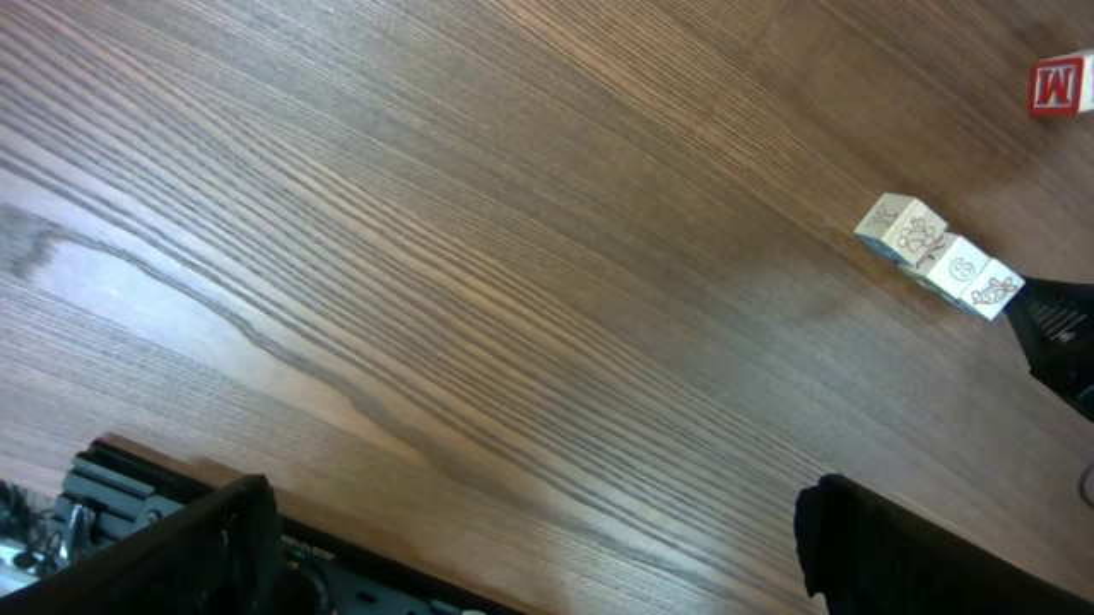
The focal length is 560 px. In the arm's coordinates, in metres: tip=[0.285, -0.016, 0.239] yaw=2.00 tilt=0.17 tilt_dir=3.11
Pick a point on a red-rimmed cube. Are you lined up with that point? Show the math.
Red-rimmed cube: at (1062, 96)
Where the gripper would land: (514, 241)
Offset right in the picture ≈ 0.315 m
Offset up in the picture ≈ 0.086 m
Picture right, in the arm's axes = (cos(yaw), sin(yaw)) = (cos(2.00), sin(2.00)) = (-0.416, 0.909)
Picture up, in the arm's axes = (-sin(yaw), cos(yaw)) = (-0.909, -0.416)
Move = offset right · picture right + offset up · picture up = 0.315 · (-0.416, 0.909) + 0.086 · (-0.909, -0.416) = (-0.209, 0.251) m
New position = tip + move = (0.285, -0.016) + (-0.209, 0.251) = (0.076, 0.235) m
Length of the move = √((-0.209)² + 0.251²) = 0.327 m
Lined up (within 0.02 m)? 0.327 ≥ 0.02, so no
